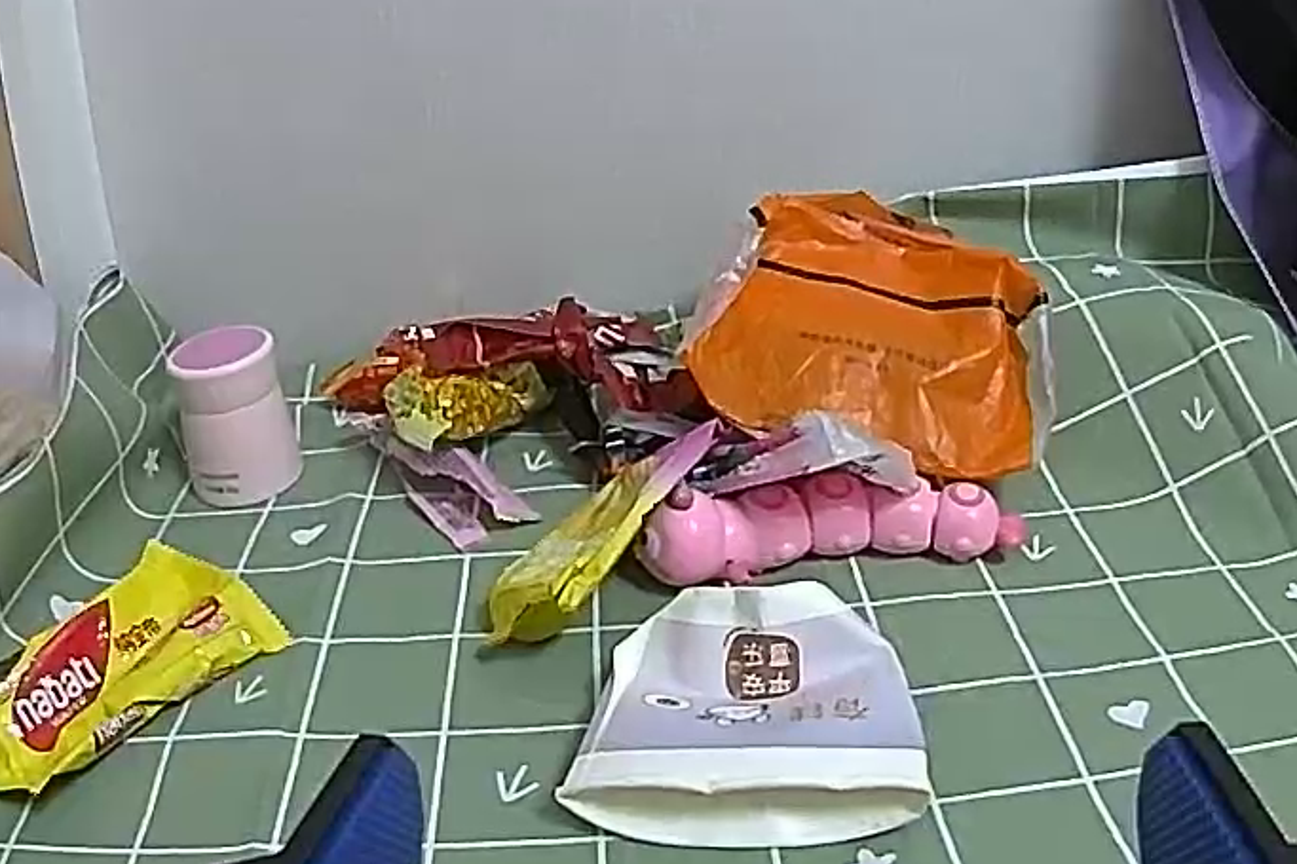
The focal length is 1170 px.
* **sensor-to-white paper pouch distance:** 0.317 m
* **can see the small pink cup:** 1
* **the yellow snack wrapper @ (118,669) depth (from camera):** 0.352 m
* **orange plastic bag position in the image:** (874,356)
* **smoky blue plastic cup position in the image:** not in the image
